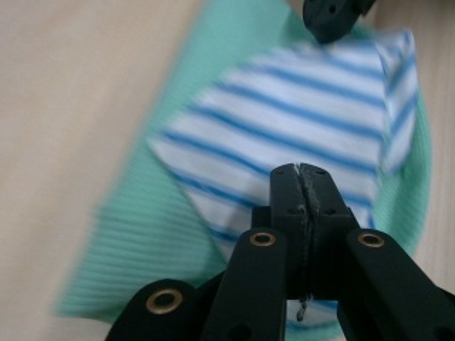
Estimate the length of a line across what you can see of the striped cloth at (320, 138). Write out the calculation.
Actual span ~ 12.5 cm
Edge pixels: (170, 171), (413, 118)
Span in the image = sqrt((413 - 170)**2 + (171 - 118)**2) = 249 px
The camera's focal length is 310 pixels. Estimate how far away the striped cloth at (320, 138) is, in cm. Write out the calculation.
Depth = focal length * actual span / span in the image = 310 * 12.5 / 249 = 15.6 cm
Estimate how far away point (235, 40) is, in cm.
18.5
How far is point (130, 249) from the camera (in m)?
0.131
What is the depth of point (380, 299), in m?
0.053
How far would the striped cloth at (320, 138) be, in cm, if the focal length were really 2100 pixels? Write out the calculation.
Depth = focal length * actual span / span in the image = 2100 * 12.5 / 249 = 105.4 cm
